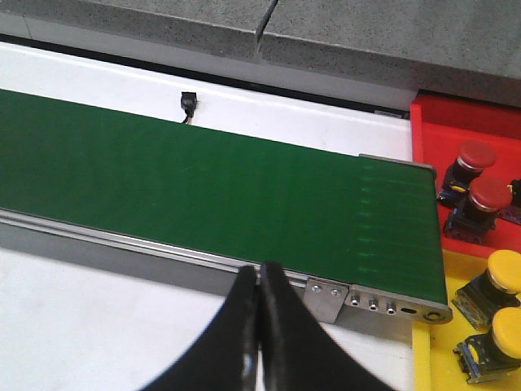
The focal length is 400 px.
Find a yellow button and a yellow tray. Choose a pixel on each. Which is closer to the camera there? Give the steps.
Yellow button: pixel (507, 318), depth: about 29.9 cm
Yellow tray: pixel (438, 372), depth: about 34.5 cm
Depths: 29.9 < 34.5
Answer: yellow button
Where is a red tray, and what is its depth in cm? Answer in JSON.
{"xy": [444, 121], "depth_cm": 55.8}
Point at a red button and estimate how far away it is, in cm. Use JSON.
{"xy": [476, 154], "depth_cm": 41.4}
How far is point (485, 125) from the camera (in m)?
0.548
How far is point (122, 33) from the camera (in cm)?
56.9
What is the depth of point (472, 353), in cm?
32.1
